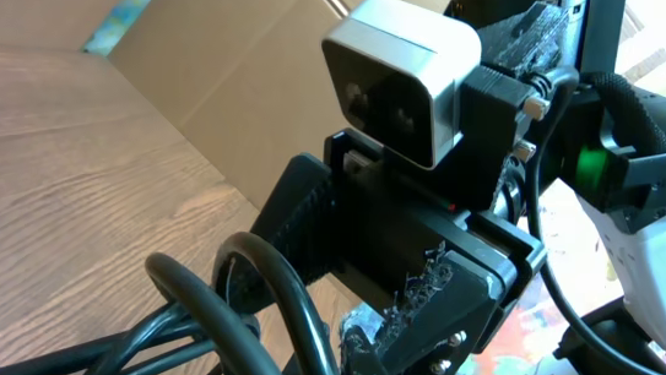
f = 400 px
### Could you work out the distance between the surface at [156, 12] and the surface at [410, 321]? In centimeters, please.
A straight line from the surface at [156, 12] to the surface at [410, 321] would be 92.1 centimeters long.

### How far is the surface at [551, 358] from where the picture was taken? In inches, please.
The surface at [551, 358] sits 14.7 inches from the camera.

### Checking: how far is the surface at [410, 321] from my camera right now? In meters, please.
Relative to the camera, the surface at [410, 321] sits at a depth of 0.123 meters.

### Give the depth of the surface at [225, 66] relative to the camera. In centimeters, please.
Measured from the camera, the surface at [225, 66] is 85.6 centimeters away.

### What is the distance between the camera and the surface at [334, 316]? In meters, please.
Relative to the camera, the surface at [334, 316] sits at a depth of 0.860 meters.

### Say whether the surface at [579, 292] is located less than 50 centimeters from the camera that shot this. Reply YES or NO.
NO

